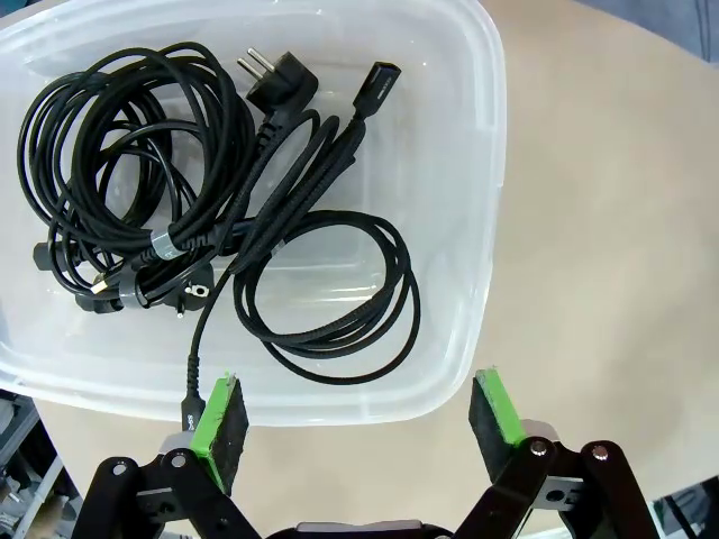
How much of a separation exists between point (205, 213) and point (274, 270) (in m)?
0.107

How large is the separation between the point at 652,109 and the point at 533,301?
0.197m

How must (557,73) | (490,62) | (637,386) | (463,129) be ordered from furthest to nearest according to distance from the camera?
(637,386), (557,73), (463,129), (490,62)

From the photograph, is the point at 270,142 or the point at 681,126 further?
the point at 681,126

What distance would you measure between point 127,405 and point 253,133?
0.168m

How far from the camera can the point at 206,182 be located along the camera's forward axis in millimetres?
184

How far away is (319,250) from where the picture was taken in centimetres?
28.6

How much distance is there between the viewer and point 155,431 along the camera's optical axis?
0.351 m

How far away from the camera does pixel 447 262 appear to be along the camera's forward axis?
0.200 meters

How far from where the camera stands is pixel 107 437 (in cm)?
35.6

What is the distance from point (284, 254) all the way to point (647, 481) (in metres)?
0.599

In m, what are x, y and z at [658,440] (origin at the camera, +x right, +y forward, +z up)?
(0.399, 0.403, -0.218)

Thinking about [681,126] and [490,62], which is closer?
[490,62]

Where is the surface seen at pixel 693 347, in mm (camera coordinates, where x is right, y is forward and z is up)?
(384, 348, -81)

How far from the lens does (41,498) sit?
3.715 ft

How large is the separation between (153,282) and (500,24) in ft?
0.917

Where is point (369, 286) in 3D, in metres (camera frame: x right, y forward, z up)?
(0.008, 0.297, -0.008)

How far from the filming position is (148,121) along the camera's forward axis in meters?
0.212

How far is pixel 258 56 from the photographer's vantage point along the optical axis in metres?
0.200

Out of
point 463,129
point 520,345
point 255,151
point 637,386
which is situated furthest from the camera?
point 637,386

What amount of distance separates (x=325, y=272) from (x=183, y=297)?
103mm

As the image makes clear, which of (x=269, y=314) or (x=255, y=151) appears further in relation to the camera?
(x=269, y=314)

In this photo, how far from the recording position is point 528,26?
233 millimetres
